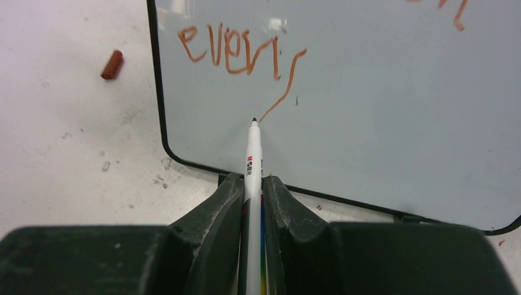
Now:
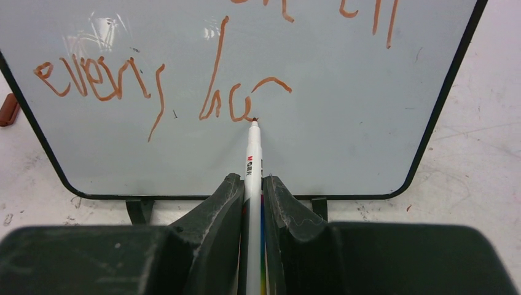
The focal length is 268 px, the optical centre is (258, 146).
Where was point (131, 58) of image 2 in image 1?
[275, 37]
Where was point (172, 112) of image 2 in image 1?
[294, 98]
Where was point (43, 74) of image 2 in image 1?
[185, 37]
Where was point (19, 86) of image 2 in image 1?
[159, 45]
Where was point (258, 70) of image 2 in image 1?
[402, 74]
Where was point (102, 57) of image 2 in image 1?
[247, 31]
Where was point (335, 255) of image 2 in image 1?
on the gripper
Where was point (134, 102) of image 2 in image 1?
[261, 81]
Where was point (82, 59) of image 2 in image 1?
[227, 29]
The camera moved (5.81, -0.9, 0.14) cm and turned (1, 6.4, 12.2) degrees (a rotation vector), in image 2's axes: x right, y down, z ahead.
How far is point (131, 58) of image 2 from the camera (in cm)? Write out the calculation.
Match in image 1: (275, 37)
Lens distortion: small
Without the rotation = (275, 37) rotated by (-1, -6.4, -12.2) degrees = (222, 44)
Shift in x = 222 - 131 = 91 px
Pixels from centre = 222 - 258 = -36 px
Depth = (focal length * move right - pixels from centre * move ahead) / shift = (268 * 5.81 - (-36) * 0.14) / 91 = (1557.08 - (-5.04)) / 91 = 1562.12 / 91 = 17.2 cm
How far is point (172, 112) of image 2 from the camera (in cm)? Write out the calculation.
Match in image 1: (294, 98)
Lens distortion: small
Without the rotation = (294, 98) rotated by (-1, -6.4, -12.2) degrees = (254, 100)
Shift in x = 254 - 172 = 82 px
Pixels from centre = 254 - 258 = -4 px
Depth = (focal length * move right - pixels from centre * move ahead) / shift = (268 * 5.81 - (-4) * 0.14) / 82 = (1557.08 - (-0.56)) / 82 = 1557.64 / 82 = 19.0 cm
